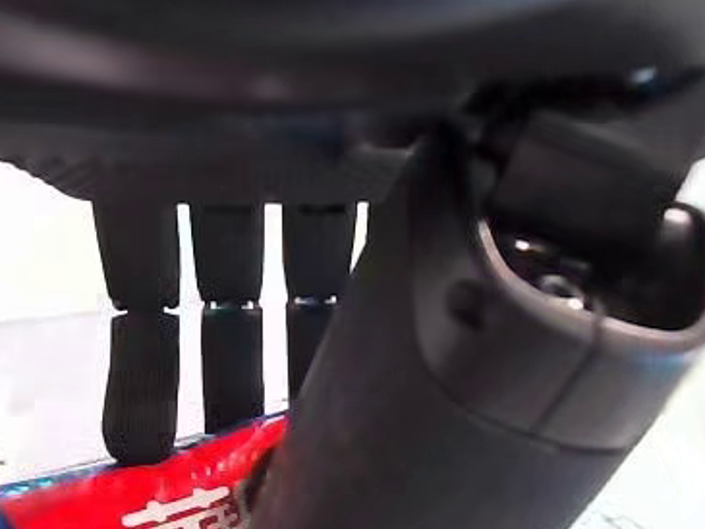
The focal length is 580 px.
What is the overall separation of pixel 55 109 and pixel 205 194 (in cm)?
3.8

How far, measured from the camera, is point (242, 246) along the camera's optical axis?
134 mm

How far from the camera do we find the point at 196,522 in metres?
0.110

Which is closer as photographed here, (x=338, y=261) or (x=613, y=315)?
(x=613, y=315)

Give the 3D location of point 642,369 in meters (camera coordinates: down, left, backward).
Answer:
(0.009, -0.024, -0.051)

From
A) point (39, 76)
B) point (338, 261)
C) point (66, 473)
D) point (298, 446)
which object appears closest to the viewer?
point (39, 76)

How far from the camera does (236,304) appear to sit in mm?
139

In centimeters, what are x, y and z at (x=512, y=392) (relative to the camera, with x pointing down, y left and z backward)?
(1.2, -1.4, -5.3)

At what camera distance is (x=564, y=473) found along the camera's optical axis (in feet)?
0.186

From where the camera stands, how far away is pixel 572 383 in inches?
2.04

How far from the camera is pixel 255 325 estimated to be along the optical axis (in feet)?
0.460

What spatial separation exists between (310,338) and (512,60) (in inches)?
3.98

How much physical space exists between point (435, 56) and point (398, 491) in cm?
4.2

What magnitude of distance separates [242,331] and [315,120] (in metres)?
0.094

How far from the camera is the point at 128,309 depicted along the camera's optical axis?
124mm

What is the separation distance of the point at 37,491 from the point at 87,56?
0.093 metres

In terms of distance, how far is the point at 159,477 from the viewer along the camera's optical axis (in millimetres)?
113

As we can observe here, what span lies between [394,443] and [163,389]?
0.250ft

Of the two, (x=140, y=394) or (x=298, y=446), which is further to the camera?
(x=140, y=394)

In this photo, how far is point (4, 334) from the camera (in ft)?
1.666

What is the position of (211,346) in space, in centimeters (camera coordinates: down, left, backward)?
(2.0, 3.4, -13.7)

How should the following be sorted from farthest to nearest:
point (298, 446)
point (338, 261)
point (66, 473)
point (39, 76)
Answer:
1. point (338, 261)
2. point (66, 473)
3. point (298, 446)
4. point (39, 76)

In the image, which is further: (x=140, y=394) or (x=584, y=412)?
(x=140, y=394)
